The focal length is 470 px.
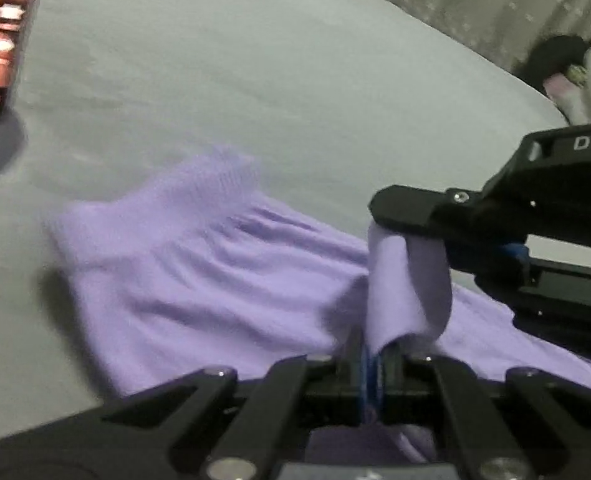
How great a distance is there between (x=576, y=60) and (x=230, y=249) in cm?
190.6

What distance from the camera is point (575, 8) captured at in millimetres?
1867

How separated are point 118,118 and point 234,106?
0.309 feet

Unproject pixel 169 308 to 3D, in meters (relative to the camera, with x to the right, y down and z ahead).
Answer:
(-0.045, 0.024, 0.160)

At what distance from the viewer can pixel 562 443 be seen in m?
0.061

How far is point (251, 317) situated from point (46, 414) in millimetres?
82

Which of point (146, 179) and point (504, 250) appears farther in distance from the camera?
point (146, 179)

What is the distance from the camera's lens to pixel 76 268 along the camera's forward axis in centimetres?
15.4

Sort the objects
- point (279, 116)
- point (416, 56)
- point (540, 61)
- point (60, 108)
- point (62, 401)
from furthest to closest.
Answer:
1. point (540, 61)
2. point (416, 56)
3. point (279, 116)
4. point (60, 108)
5. point (62, 401)

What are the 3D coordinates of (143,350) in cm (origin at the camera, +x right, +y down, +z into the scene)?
(-5.1, 3.6, 14.7)

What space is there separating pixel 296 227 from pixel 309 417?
13.1 centimetres

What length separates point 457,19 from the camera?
2.086 m

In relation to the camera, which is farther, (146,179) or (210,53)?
(210,53)

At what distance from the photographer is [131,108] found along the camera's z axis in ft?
0.855

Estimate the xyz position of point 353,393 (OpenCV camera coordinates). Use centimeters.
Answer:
(1.2, 3.3, 9.7)

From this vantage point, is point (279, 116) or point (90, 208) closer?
point (90, 208)

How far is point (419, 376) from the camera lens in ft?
0.343

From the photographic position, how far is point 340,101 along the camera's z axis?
0.413m

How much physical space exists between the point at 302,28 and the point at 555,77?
1.508 metres

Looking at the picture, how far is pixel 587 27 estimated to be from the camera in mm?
1894

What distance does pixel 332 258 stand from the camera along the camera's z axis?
0.219 meters

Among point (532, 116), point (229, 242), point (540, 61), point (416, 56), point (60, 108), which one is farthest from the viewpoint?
point (540, 61)
